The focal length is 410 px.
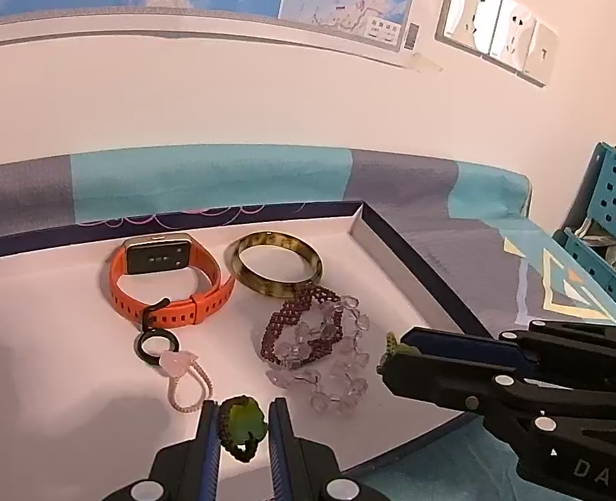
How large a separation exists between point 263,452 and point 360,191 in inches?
11.73

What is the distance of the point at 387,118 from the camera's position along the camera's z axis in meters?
0.406

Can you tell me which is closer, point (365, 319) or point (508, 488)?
point (508, 488)

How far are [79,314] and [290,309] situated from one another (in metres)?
0.122

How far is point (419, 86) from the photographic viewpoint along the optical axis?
0.403 meters

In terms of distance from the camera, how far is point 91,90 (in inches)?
9.94

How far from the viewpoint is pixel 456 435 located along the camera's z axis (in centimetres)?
20.3

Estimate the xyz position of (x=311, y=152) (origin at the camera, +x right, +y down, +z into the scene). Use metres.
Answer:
(0.005, -0.091, 0.372)

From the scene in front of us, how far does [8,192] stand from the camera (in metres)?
0.236

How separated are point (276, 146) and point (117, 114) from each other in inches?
5.52

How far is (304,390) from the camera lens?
202 mm

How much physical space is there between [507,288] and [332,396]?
0.761 ft

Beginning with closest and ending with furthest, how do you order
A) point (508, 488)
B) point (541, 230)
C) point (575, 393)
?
1. point (575, 393)
2. point (508, 488)
3. point (541, 230)

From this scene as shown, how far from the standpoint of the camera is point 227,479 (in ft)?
0.496

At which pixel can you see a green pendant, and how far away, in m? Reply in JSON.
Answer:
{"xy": [244, 422], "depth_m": 0.113}

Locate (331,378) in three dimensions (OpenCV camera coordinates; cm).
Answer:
(1.4, 6.7, 20.9)

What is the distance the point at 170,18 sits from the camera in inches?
9.93

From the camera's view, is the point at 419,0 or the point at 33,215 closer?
the point at 33,215
